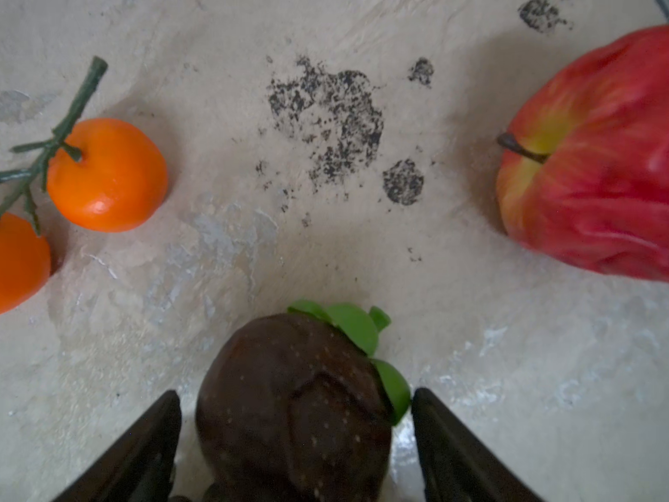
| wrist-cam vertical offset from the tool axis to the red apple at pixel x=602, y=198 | Up 6cm. |
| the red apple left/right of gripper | Right. |
